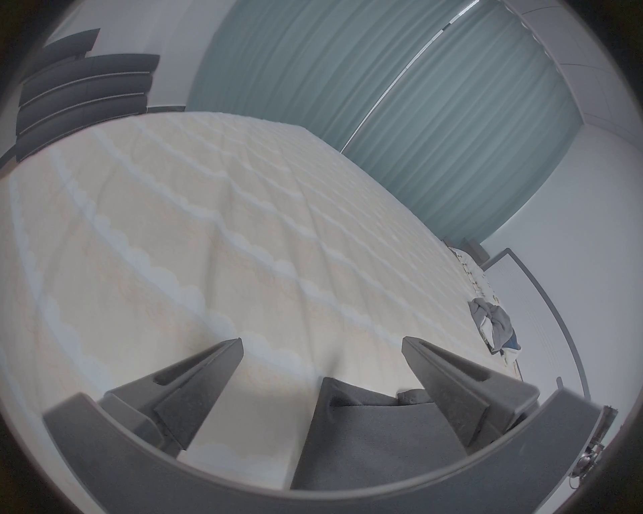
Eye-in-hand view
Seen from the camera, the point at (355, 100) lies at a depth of 1014 mm.
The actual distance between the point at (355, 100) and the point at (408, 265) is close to 1348 mm.
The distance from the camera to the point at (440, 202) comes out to 1352 mm.
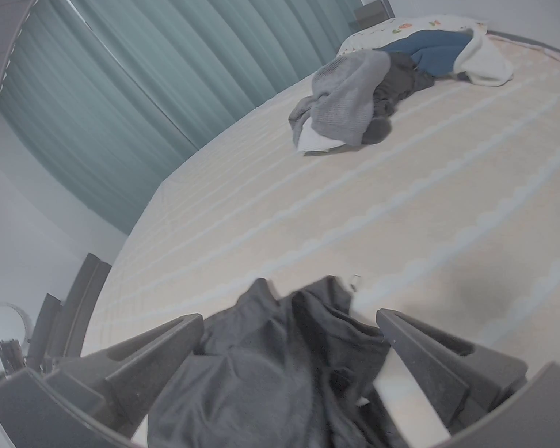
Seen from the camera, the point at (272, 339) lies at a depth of 154 mm.
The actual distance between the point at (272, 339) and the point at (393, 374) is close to 103 mm.
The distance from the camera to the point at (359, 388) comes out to 104 mm.
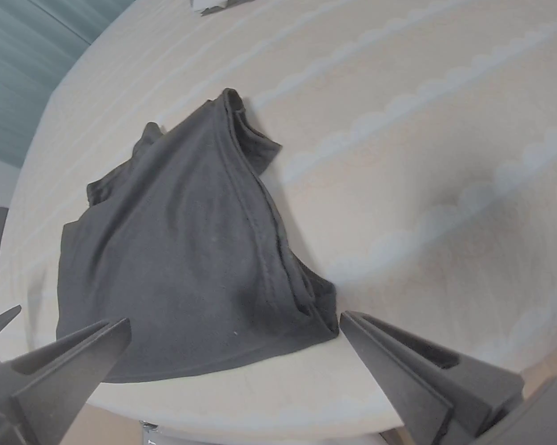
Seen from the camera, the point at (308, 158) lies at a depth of 159 mm.
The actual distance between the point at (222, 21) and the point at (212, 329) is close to 374 mm.
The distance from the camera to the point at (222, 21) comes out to 252 mm.
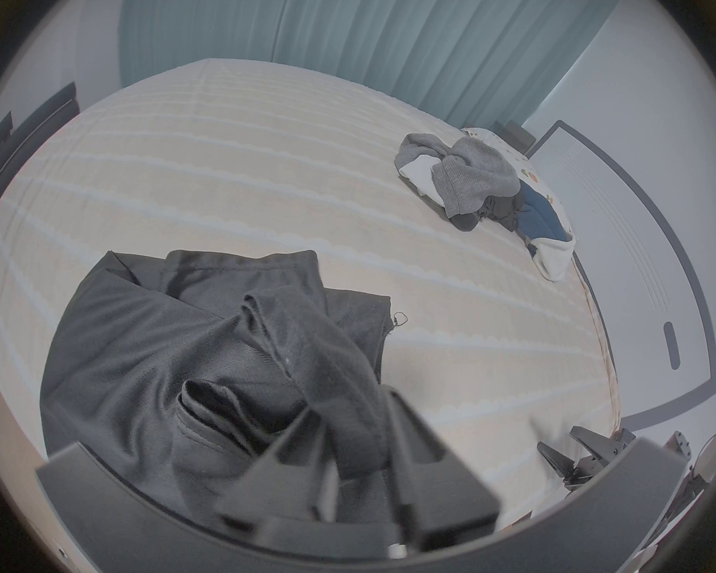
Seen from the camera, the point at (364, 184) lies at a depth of 276 mm.
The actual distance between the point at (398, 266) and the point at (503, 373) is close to 190 mm.
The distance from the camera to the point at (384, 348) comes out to 174 mm.
